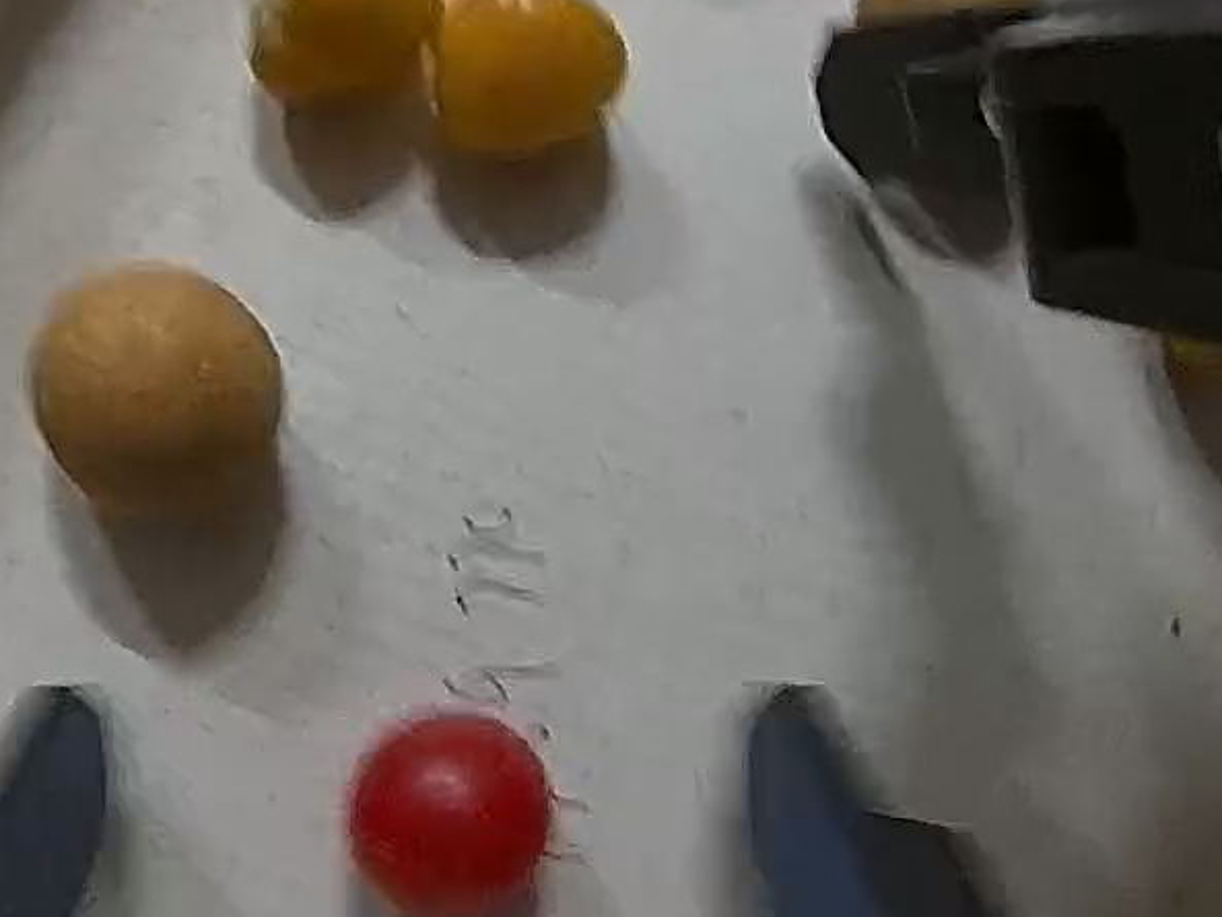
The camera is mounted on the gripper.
Compute the depth of the tan round fruit at (155, 371) in camera coordinates. Report lengths in centimeters. Answer: 11.9
How wide is the tan round fruit at (155, 371), for grasping purposes? Report lengths in centimeters. Answer: 2.5
To grasp the red cherry tomato at (452, 798), what opening width is needed? Report lengths in centimeters. Answer: 1.9
please estimate depth for the red cherry tomato at (452, 798)
Report lengths in centimeters. Answer: 11.2
What is the direct line distance between the red cherry tomato at (452, 798) and the tan round fruit at (155, 371)? Report lengths in centimeters. Answer: 4.9
Let me know the depth of the white tray. Report lengths in centimeters. Answer: 14.2
